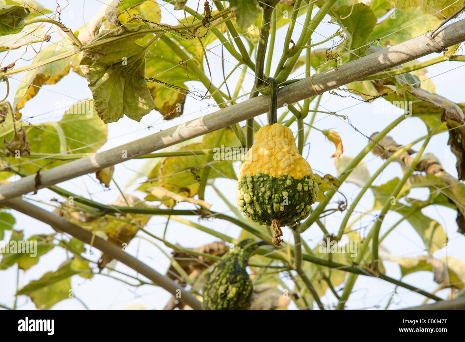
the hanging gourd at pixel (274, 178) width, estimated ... 7 cm
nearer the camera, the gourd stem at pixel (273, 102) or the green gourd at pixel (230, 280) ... The gourd stem
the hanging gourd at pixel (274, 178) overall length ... 16 cm
